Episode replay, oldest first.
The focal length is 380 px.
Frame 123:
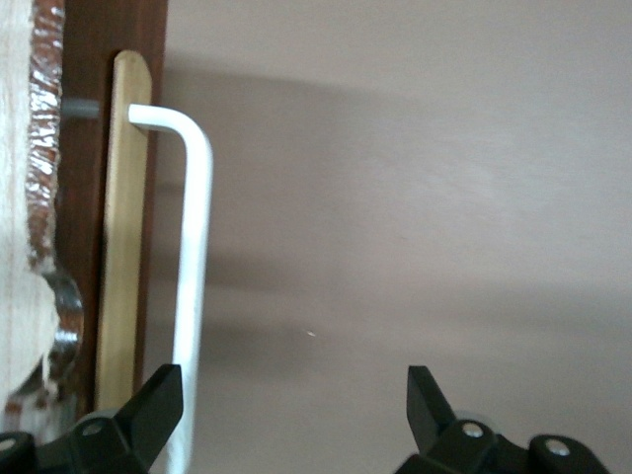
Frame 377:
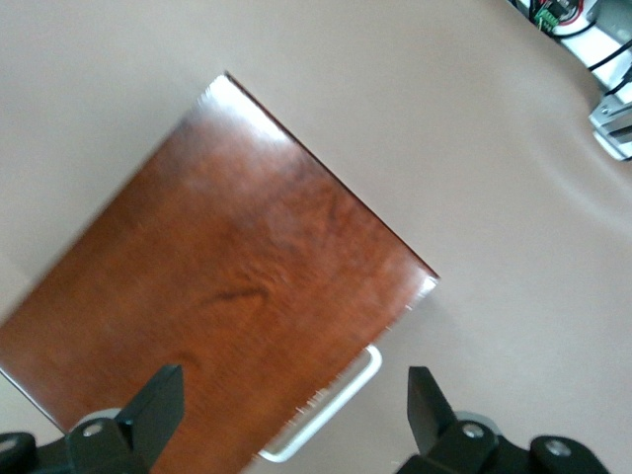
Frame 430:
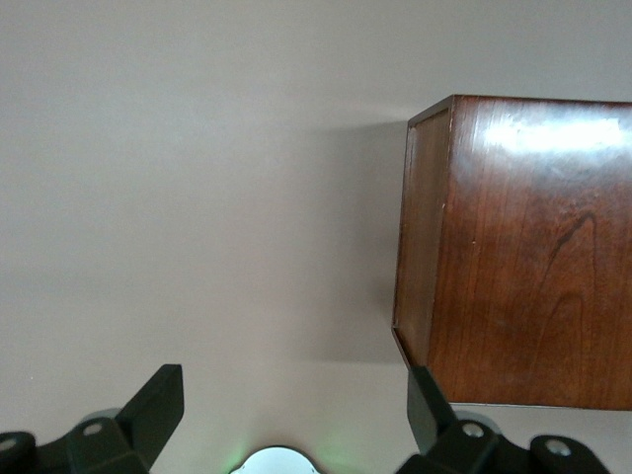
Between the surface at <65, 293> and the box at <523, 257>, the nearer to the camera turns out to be the box at <523, 257>.
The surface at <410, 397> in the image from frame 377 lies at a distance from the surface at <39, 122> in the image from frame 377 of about 65.1cm.
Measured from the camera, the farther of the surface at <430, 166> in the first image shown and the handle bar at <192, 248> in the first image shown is the surface at <430, 166> in the first image shown.
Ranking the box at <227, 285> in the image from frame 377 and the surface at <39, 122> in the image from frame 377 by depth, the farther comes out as the surface at <39, 122> in the image from frame 377.
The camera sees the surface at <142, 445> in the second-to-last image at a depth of 11.7cm.
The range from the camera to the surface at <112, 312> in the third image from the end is 14.0cm.
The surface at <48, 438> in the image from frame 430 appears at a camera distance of 69.7cm.
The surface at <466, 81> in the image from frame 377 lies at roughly 52.5cm from the camera.
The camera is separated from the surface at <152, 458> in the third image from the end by 12.4cm.
